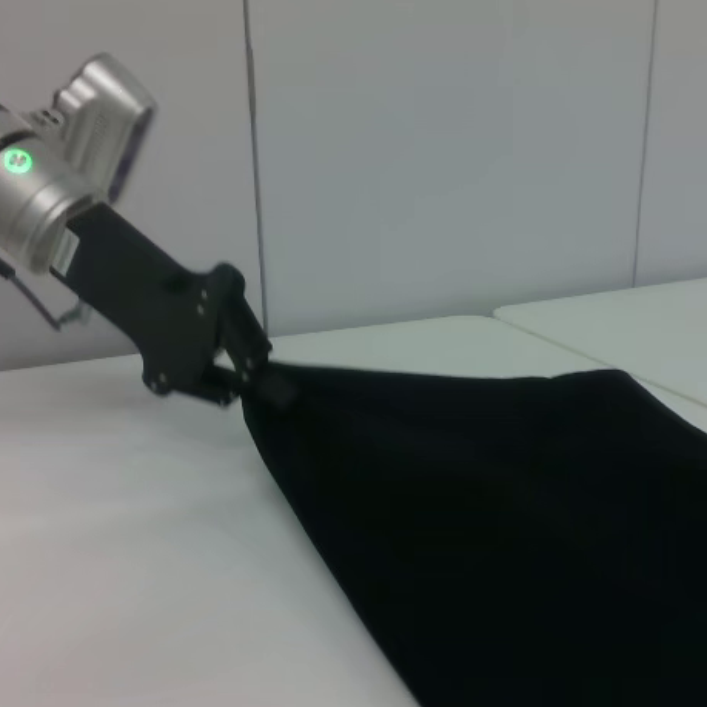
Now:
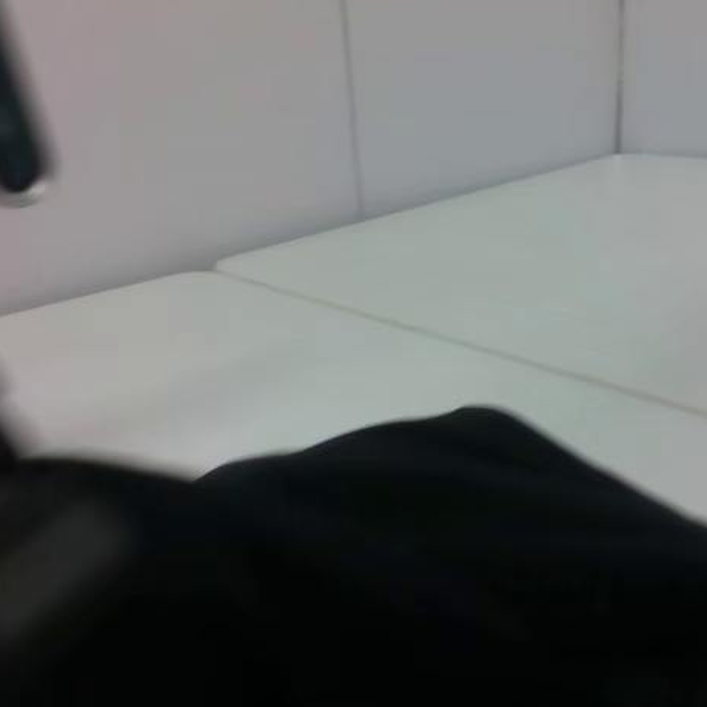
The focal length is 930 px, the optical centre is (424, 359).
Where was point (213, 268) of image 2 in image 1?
[491, 314]
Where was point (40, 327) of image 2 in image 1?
[342, 347]
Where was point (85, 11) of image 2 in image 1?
[420, 73]
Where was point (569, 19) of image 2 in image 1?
out of view
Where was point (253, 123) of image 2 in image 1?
[547, 184]
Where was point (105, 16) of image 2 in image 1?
[436, 78]
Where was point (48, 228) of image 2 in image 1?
[357, 261]
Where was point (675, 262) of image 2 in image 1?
out of view
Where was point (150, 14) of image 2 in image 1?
[474, 79]
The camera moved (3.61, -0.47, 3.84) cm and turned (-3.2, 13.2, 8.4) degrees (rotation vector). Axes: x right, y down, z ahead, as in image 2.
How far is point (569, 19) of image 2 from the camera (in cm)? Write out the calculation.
Match in image 1: out of view, so can't triangulate
Depth ≈ 104.7 cm
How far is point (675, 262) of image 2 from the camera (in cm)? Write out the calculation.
Match in image 1: out of view, so can't triangulate
Depth ≈ 70.8 cm
